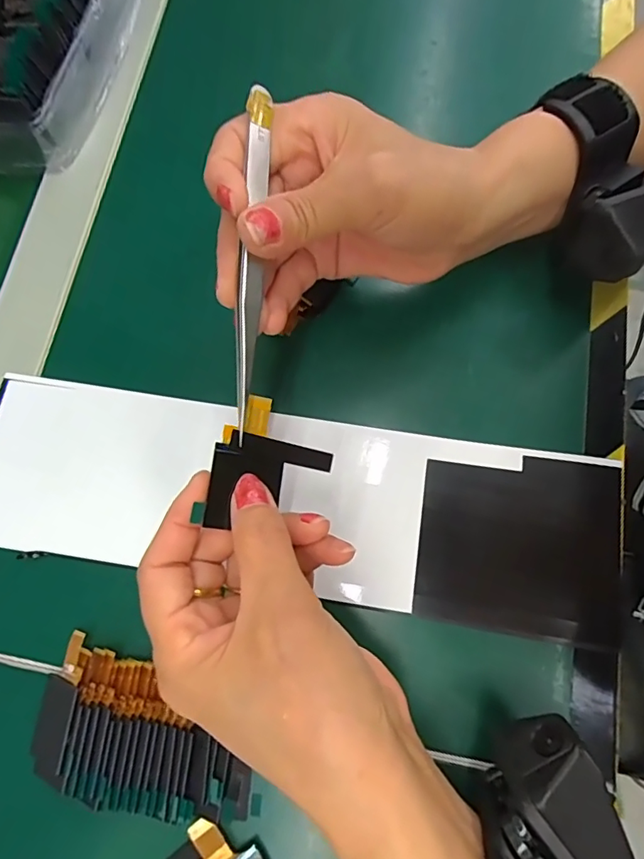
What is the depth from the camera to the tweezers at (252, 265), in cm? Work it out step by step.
Edge pixels: (261, 85), (241, 444)
Real size parallel to the image plane ≈ 13.3 cm
Apparent size = √((261 − 241)² + (444 − 85)²) = 360 px
Focal length ≈ 500 px
Distance = focal length × real size ÷ apparent size = 500 × 13.3 ÷ 360 = 18.5 cm
